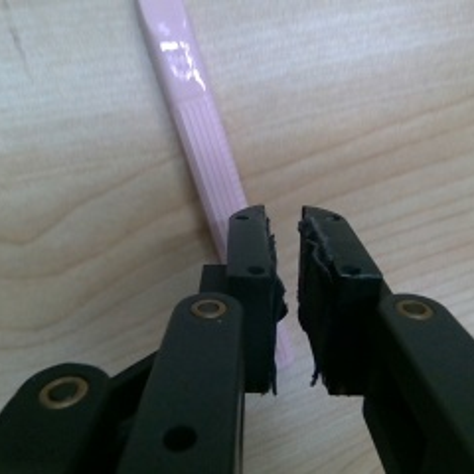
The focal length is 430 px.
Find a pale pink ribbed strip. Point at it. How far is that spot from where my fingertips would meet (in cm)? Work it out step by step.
Where the fingertips would meet: at (279, 261), depth ≈ 11.2 cm
Pale pink ribbed strip: at (166, 24), depth ≈ 11.3 cm
Forward = object depth - fingertip depth = 11.3 - 11.2 = 0.1 cm
Right of the fingertips ≈ -3.0 cm
Down from the fingertips ≈ -6.3 cm
Straight-line distance = √(forward² + right² + down²) = √(0.1² + (-3.0)² + (-6.3)²) = 7.0 cm
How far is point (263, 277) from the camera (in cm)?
7.6
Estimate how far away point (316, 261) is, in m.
0.086
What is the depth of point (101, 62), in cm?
11.2
